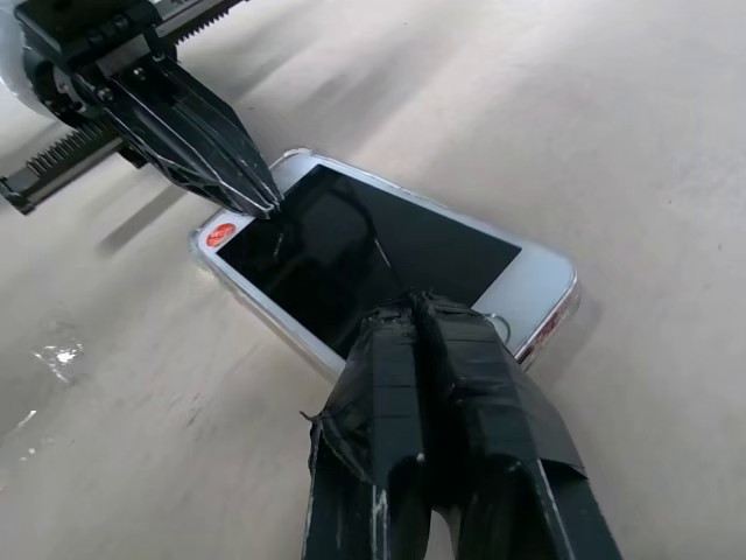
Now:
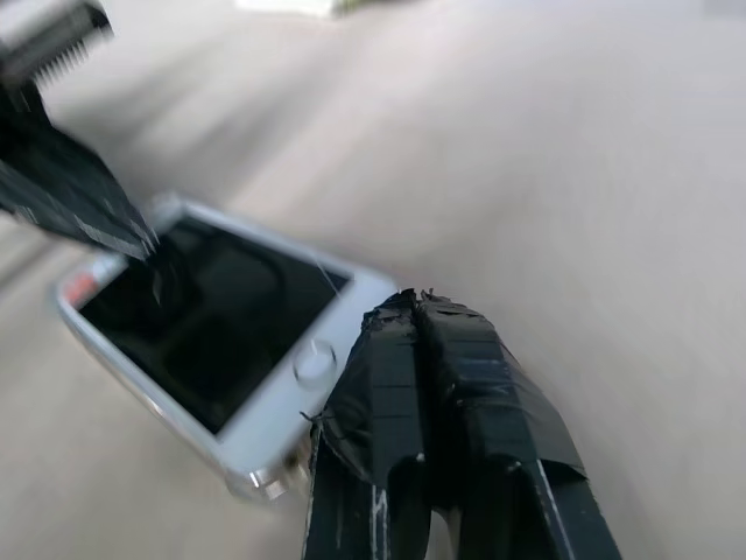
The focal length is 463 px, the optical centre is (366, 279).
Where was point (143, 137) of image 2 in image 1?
[264, 85]
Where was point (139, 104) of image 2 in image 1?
[256, 52]
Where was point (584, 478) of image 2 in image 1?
on the gripper
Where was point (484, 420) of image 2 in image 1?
on the gripper
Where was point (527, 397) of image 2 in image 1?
on the gripper
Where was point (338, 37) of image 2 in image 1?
out of view
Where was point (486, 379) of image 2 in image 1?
on the gripper
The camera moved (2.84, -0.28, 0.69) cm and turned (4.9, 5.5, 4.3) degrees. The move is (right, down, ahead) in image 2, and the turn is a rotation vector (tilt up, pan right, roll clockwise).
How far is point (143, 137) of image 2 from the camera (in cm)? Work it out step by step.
Match in image 1: (264, 85)
Lens distortion: small
With the camera's turn undone = (264, 85) rotated by (-4.9, -5.5, -4.3) degrees = (207, 135)
Shift in x = 207 − 143 = 64 px
Pixels from centre = 207 − 366 = -159 px
Depth = (focal length × move right − pixels from centre × move ahead) ÷ shift = (463 × 2.84 − (-159) × 0.69) ÷ 64 = (1314.92 − (-109.71)) ÷ 64 = 1424.63 ÷ 64 = 22.3 cm
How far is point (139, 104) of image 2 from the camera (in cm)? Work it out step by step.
Match in image 1: (256, 52)
Lens distortion: small
With the camera's turn undone = (256, 52) rotated by (-4.9, -5.5, -4.3) degrees = (198, 104)
Shift in x = 198 − 139 = 59 px
Pixels from centre = 198 − 366 = -168 px
Depth = (focal length × move right − pixels from centre × move ahead) ÷ shift = (463 × 2.84 − (-168) × 0.69) ÷ 59 = (1314.92 − (-115.92)) ÷ 59 = 1430.84 ÷ 59 = 24.3 cm
